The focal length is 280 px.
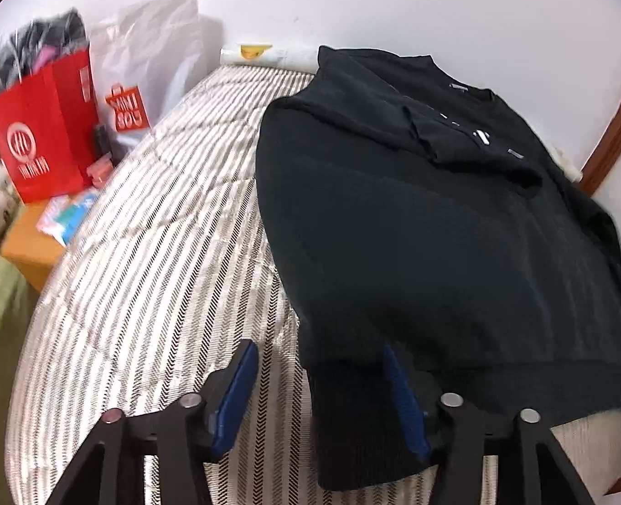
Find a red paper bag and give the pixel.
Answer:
(42,126)

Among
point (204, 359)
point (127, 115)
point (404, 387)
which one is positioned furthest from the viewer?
point (127, 115)

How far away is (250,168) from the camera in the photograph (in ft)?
0.758

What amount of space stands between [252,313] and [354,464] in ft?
0.302

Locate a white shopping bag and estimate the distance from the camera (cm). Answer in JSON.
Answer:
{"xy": [152, 62], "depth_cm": 33.5}

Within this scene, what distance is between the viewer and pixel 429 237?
17.2 cm

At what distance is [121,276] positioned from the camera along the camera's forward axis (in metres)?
0.145

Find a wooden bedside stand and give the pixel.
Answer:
(28, 240)

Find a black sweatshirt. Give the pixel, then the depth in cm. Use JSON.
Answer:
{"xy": [439, 240], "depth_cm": 17.2}

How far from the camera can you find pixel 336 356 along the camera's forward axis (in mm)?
123

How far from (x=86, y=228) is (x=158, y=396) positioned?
0.141m

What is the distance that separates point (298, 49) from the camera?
0.419m

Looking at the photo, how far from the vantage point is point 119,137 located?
42.7 cm

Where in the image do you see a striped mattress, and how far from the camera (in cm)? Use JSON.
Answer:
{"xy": [152, 254], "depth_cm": 15.9}

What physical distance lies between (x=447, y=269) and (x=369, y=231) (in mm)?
55

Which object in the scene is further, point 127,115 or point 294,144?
point 127,115

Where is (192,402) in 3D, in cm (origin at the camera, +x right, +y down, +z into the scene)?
(-3.7, 4.5, 7.0)

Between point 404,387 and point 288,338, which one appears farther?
point 288,338

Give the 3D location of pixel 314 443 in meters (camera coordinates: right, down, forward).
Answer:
(0.001, 0.087, 0.107)

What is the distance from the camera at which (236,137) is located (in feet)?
0.854

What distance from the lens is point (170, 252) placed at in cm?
16.2

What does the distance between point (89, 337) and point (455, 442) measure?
175mm
